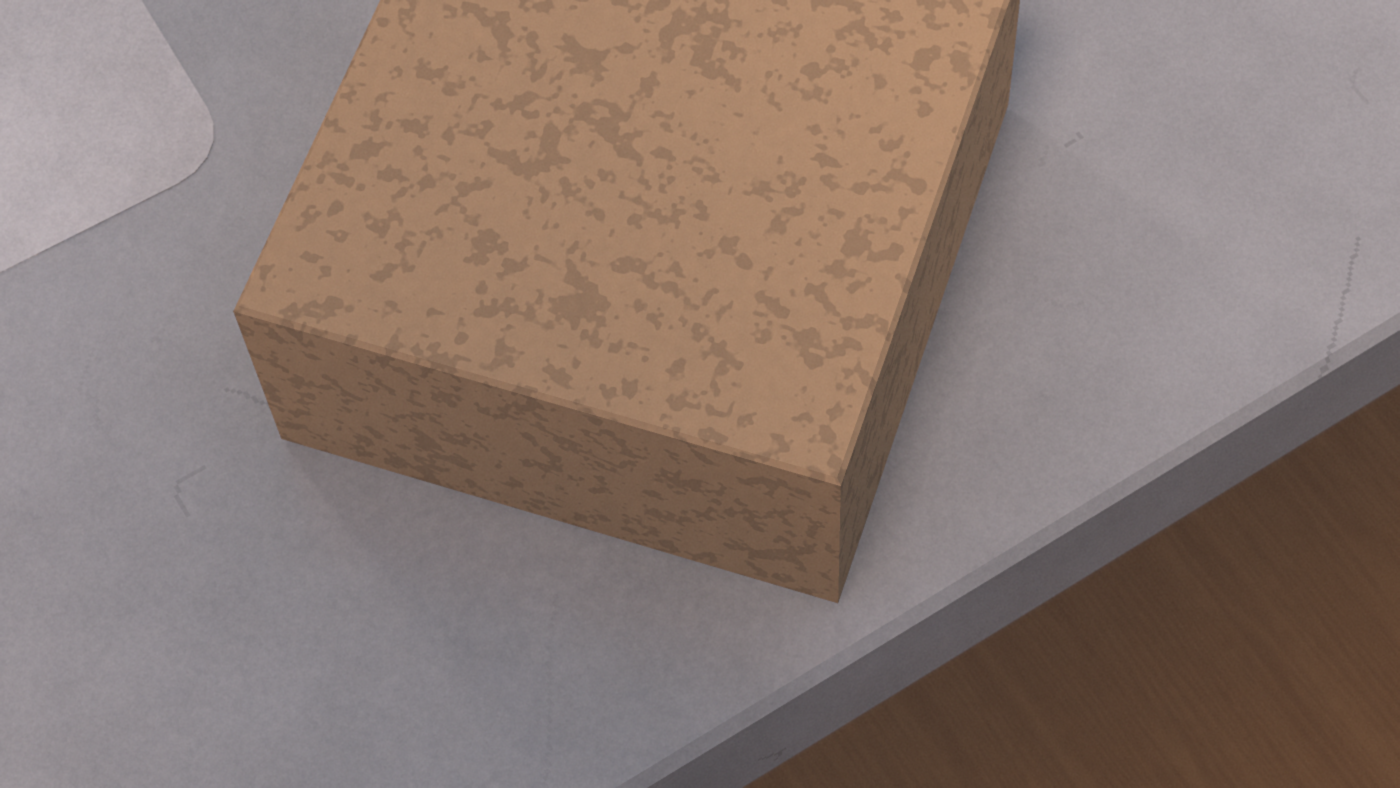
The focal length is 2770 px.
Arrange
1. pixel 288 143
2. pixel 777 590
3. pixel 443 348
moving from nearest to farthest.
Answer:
pixel 443 348, pixel 777 590, pixel 288 143

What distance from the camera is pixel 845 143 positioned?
426mm

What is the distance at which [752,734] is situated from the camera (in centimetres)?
43.7

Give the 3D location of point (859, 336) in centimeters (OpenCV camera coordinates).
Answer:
(2.4, -0.9, 41.1)

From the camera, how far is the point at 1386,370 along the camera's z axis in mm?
474

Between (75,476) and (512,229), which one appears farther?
(75,476)

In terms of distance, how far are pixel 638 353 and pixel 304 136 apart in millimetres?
102

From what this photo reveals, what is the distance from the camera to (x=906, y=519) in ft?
1.46

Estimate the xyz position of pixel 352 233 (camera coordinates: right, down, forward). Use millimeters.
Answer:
(-53, -24, 422)

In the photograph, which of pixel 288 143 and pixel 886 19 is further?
pixel 288 143

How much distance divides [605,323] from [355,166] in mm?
48

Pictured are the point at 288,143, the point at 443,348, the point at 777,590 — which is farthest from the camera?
the point at 288,143

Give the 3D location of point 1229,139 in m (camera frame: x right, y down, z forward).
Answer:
(0.091, -0.044, 0.477)

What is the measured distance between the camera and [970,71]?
43.2 cm

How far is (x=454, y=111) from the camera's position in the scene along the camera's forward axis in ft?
1.42

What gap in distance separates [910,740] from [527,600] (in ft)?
2.11

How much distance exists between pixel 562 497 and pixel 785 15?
8.4cm

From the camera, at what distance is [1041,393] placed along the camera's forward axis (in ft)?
1.49

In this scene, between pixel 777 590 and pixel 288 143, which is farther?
pixel 288 143

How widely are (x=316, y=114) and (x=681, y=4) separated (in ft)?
0.26

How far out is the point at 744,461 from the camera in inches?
15.90

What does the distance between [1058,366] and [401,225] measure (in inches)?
4.42

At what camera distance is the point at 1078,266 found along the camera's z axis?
46.6 cm
